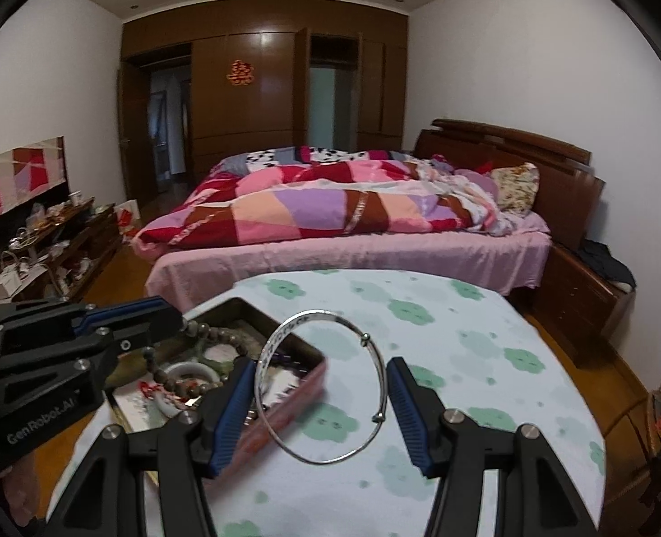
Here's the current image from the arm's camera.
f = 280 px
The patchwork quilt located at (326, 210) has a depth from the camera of 96.6 cm.
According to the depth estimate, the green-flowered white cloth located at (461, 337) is 33.8 cm from the camera.
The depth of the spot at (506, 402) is 24.3 cm.
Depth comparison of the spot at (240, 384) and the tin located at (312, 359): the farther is the tin located at (312, 359).
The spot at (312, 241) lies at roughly 93.7 cm from the camera.
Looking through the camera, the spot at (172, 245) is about 83.2 cm away.
